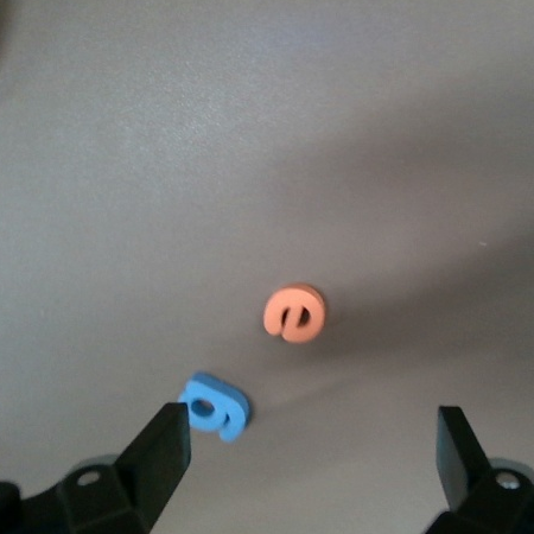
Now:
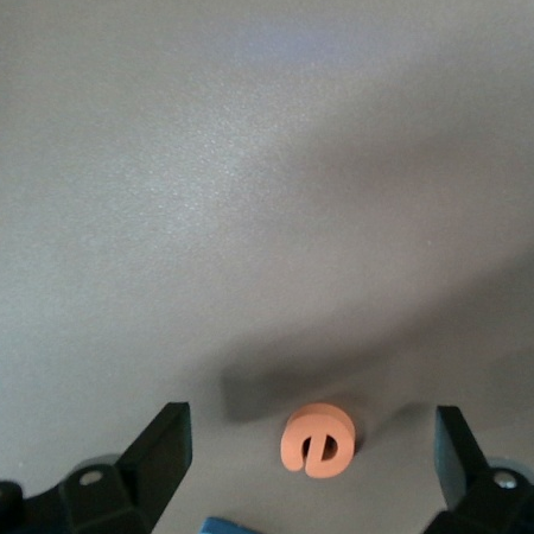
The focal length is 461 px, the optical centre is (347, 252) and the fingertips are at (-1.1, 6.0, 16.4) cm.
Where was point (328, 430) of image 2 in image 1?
[303, 302]
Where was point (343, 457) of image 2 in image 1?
[315, 326]
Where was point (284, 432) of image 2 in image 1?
[267, 302]
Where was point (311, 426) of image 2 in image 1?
[290, 298]
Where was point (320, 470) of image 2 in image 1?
[295, 336]
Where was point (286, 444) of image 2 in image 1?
[269, 312]
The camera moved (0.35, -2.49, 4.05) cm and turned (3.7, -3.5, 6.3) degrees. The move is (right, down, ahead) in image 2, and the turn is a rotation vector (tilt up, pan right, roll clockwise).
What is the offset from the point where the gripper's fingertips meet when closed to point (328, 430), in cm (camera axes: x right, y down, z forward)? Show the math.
Same point in image 1: (303, 302)
Lens distortion: small
Corrected for the turn = (303, 302) rotated by (-3.7, 3.5, -6.3) degrees = (338, 335)
Parallax in y = 335 - 430 = -95 px
Pixels from centre = 335 - 252 = 83 px
Depth = (focal length · move down - pixels from centre · move ahead) / parallax = (461 · (-2.49) - 83 · 4.05) / (-95) = (-1147.89 - 336.15) / (-95) = -1484.04 / (-95) = 15.6 cm
Right of the camera = (x - centre x) · depth / focal length = (328 - 347) · 15.6 / 461 = -0.6 cm
Down from the camera = (y - centre y) · depth / focal length = (430 - 252) · 15.6 / 461 = 6.0 cm
From the fingertips = (right, down, depth) - fingertips = (-0.6, 6.0, 15.6) - (-1.1, 6.0, 16.4) = (0.5, 0.0, -0.8) cm
Would the fingertips close on that exact spot? yes
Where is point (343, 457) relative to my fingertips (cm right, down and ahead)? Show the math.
Same point in image 1: (315, 326)
Lens distortion: small
Corrected for the turn = (315, 326) rotated by (-3.7, 3.5, -6.3) degrees = (353, 358)
Parallax in y = 358 - 457 = -99 px
Pixels from centre = 358 - 252 = 106 px
Depth = (focal length · move down - pixels from centre · move ahead) / parallax = (461 · (-2.49) - 106 · 4.05) / (-99) = (-1147.89 - 429.3) / (-99) = -1577.19 / (-99) = 15.9 cm
Right of the camera = (x - centre x) · depth / focal length = (343 - 347) · 15.9 / 461 = -0.1 cm
Down from the camera = (y - centre y) · depth / focal length = (457 - 252) · 15.9 / 461 = 7.1 cm
From the fingertips = (right, down, depth) - fingertips = (-0.1, 7.1, 15.9) - (-1.1, 6.0, 16.4) = (1.0, 1.1, -0.5) cm
Would the fingertips close on that exact spot? maybe
